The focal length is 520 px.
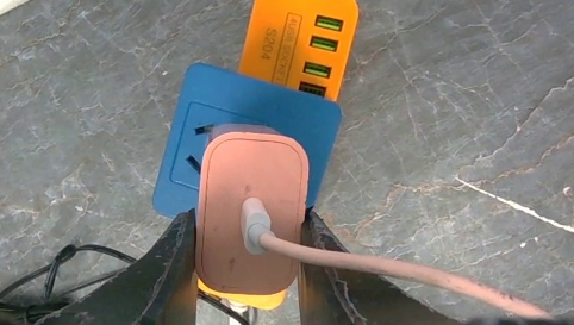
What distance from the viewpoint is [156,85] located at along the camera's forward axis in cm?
28.0

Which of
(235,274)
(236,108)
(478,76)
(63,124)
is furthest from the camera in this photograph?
(63,124)

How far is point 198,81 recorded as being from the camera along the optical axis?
0.186 m

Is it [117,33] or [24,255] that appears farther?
[24,255]

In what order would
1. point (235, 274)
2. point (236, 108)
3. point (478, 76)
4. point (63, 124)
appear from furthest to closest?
point (63, 124), point (478, 76), point (236, 108), point (235, 274)

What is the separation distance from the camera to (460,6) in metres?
0.260

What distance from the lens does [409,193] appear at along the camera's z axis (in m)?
0.275

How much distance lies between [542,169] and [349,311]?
0.223m

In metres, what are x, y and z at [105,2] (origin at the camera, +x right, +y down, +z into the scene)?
(-0.100, -0.088, 0.277)

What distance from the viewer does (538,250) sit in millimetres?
272

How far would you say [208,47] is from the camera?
275 mm

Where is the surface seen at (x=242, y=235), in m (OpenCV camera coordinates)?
(-0.012, 0.019, 0.133)

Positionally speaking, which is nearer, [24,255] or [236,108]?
[236,108]

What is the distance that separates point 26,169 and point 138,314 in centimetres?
25.7

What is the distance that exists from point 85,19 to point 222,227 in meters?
0.200

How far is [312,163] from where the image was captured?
0.606ft

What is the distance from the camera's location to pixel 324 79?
0.241 m

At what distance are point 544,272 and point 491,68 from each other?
0.357ft

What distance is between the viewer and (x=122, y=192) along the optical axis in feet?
0.953

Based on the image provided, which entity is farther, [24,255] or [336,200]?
[24,255]

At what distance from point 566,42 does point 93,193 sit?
26.2 centimetres

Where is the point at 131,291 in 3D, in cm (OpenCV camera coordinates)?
(-2.7, 2.2, 8.6)
